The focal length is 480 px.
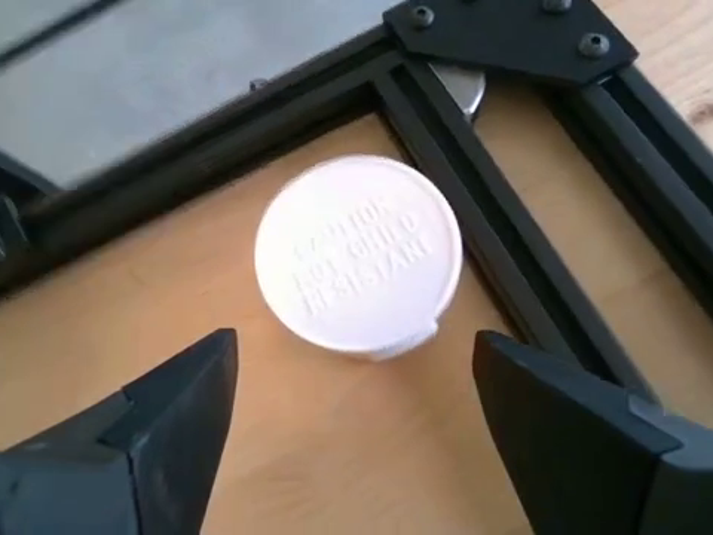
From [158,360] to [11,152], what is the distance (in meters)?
1.260

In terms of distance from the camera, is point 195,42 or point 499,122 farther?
point 195,42

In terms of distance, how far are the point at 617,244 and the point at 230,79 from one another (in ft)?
3.620

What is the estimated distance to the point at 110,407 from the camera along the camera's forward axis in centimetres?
6.4

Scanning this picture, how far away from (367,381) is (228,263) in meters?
0.067

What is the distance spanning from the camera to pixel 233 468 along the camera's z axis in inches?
6.18

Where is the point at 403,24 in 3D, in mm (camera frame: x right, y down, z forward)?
(16, -86, 171)

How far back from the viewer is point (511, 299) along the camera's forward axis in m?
0.148

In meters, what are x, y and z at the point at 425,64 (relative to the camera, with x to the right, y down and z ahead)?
(0.024, -0.071, 0.170)

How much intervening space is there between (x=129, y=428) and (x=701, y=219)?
0.161 m

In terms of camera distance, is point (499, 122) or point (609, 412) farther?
point (499, 122)

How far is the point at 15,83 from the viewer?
3.815 ft

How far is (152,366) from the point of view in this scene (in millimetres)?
169

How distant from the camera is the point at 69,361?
0.172 metres

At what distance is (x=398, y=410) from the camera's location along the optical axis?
0.158m

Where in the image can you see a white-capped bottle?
(358, 253)

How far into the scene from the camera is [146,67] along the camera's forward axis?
3.737ft
